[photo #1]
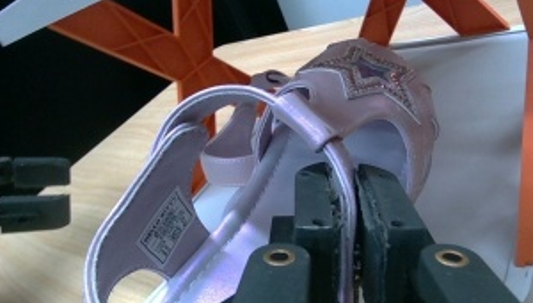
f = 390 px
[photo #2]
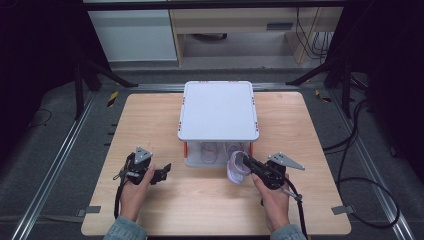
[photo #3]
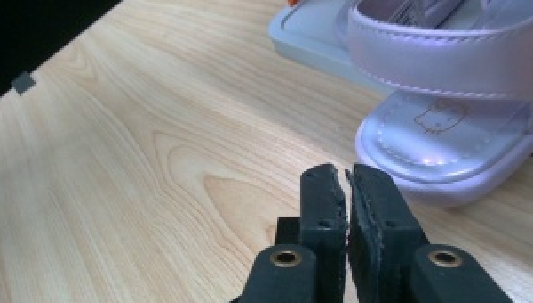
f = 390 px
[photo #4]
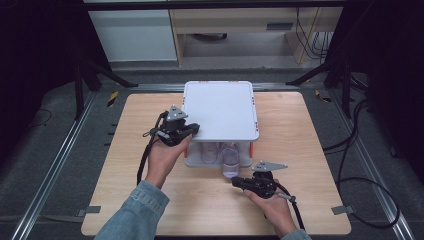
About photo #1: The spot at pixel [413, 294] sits 7 centimetres from the camera.
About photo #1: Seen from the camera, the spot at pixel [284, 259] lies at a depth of 7 centimetres.
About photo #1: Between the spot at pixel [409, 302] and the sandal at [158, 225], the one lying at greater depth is the sandal at [158, 225].
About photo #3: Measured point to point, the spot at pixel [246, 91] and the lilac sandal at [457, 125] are 14 centimetres apart.
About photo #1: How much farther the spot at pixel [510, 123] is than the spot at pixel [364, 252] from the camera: 13 centimetres.
